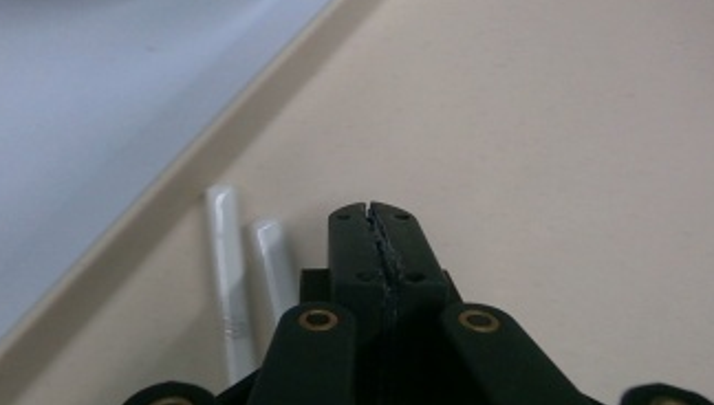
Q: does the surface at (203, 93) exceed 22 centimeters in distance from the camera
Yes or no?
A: no
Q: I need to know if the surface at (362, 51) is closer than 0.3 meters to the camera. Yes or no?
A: yes
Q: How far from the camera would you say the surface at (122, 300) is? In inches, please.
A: 4.3 inches
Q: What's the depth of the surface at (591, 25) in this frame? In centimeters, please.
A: 16.3 centimeters
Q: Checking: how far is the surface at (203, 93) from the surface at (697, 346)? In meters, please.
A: 0.149 meters
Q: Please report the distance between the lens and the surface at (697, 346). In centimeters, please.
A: 12.8 centimeters
